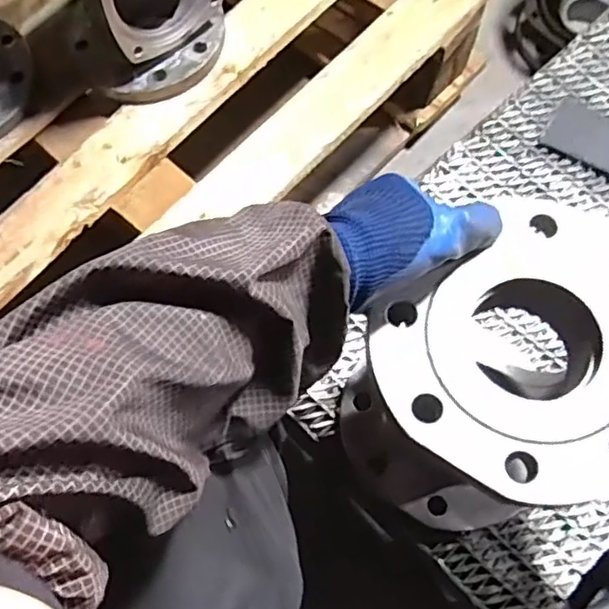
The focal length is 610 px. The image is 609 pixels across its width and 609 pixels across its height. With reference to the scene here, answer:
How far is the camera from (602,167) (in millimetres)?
716

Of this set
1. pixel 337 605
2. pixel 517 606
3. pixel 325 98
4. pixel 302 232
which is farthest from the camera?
pixel 325 98

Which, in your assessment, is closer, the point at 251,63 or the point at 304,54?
the point at 251,63

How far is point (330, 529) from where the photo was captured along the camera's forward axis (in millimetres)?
716

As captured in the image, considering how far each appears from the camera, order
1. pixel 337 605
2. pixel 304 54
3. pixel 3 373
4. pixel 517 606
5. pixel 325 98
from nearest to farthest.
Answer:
1. pixel 3 373
2. pixel 517 606
3. pixel 337 605
4. pixel 325 98
5. pixel 304 54

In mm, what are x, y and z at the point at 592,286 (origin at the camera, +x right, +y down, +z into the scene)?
(184, -9, 411)

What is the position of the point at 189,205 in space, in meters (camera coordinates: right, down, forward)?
(-0.132, -0.109, 0.699)

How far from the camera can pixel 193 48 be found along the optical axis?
0.767 m

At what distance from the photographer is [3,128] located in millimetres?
740

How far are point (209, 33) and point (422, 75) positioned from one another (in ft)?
0.971

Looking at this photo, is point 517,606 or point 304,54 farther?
point 304,54

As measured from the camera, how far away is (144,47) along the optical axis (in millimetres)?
718

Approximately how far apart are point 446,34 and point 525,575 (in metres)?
0.631

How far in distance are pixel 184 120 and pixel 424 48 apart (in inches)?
11.95

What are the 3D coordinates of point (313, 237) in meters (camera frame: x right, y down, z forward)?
(0.003, -0.028, 0.278)

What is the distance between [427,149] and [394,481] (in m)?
0.610

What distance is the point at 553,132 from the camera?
729 millimetres

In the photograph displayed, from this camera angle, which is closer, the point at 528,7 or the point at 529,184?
the point at 529,184

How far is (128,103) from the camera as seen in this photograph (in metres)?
0.760

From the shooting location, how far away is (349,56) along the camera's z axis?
2.595 feet

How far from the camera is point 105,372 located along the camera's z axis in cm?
21.6

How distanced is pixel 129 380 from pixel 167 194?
0.554m
